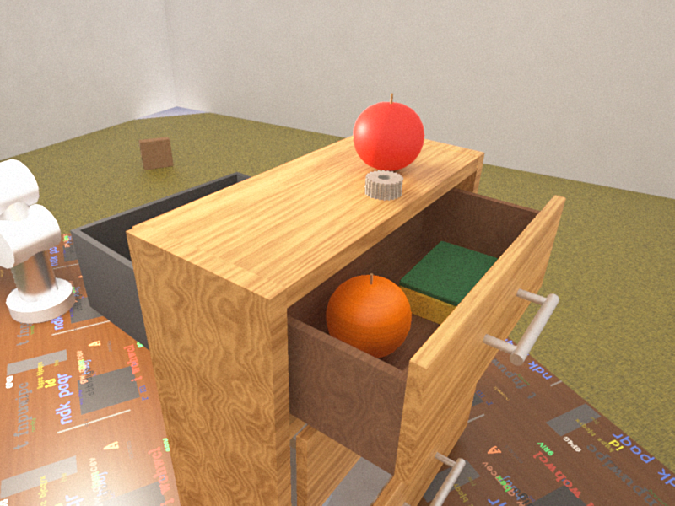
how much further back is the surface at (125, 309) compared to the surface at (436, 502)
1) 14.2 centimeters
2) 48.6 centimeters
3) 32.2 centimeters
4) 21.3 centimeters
3
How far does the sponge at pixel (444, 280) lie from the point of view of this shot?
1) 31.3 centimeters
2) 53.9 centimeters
2
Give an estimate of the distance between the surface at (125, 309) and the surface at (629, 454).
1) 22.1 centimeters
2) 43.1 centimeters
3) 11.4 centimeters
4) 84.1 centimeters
4
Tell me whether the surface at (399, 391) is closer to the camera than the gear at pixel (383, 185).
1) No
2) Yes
2
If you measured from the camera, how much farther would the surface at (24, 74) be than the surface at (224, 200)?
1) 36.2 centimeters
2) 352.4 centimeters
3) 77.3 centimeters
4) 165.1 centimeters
2
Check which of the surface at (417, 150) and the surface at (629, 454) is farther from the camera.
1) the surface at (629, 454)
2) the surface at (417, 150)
1
